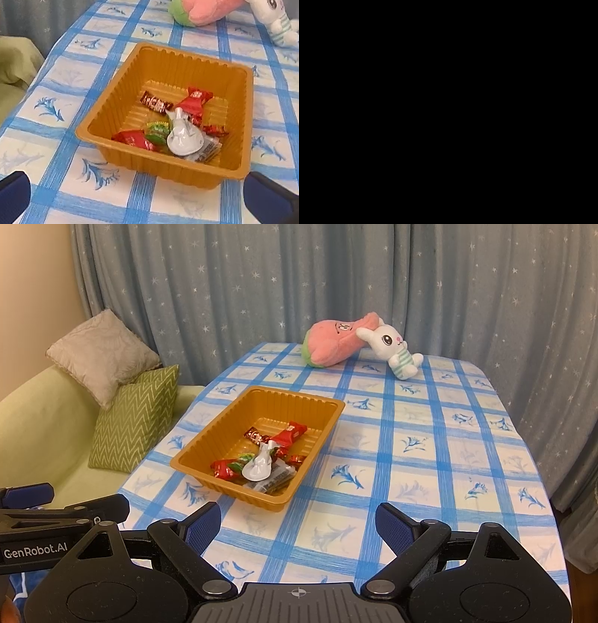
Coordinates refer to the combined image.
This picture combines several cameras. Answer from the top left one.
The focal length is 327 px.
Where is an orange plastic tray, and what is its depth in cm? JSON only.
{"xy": [118, 98], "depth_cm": 48.8}
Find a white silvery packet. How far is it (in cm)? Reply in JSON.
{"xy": [183, 135], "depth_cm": 44.6}
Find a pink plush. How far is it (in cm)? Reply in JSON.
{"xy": [210, 2], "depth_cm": 75.0}
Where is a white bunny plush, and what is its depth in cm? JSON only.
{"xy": [275, 15], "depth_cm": 72.8}
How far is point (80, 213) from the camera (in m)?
0.37
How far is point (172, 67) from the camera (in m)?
0.59
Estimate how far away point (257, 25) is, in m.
0.89
